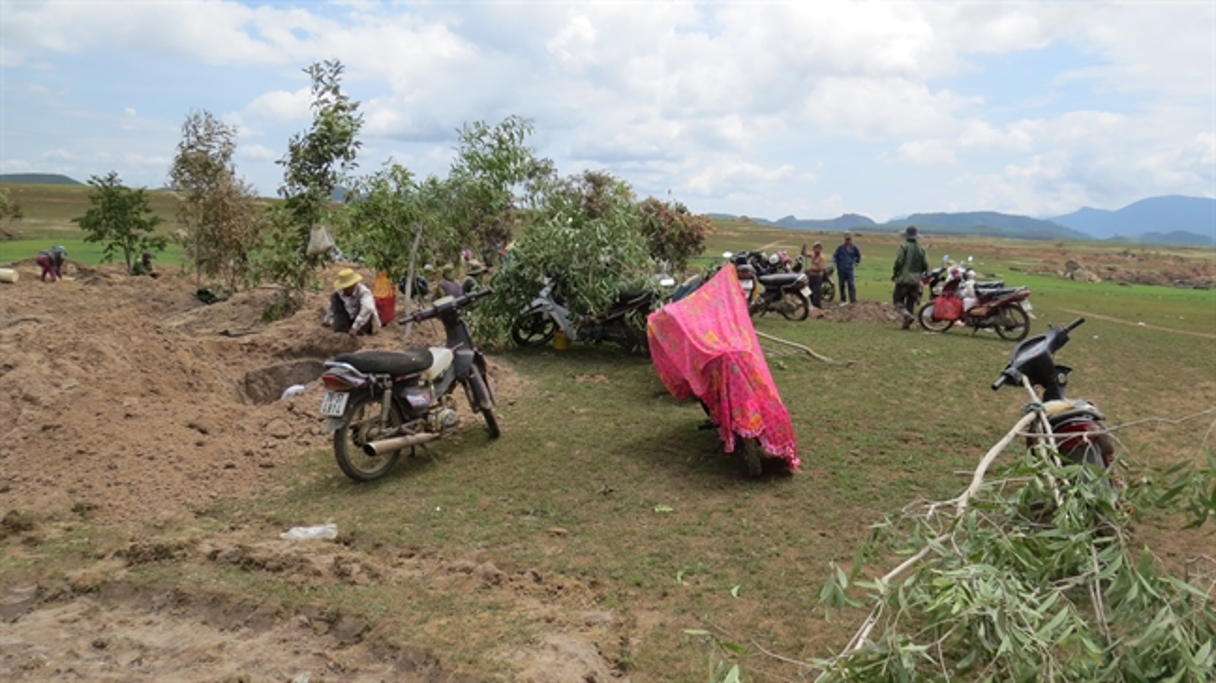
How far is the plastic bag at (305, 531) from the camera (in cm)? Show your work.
Edges: (280, 534), (338, 532)
Real span ≈ 35.4 cm
Span in pixels = √((338 - 280)² + (534 - 532)²) = 58 px
Focal length ≈ 830 px
Distance = focal length × real span / span in pixels = 830 × 35.4 / 58 = 506.6 cm
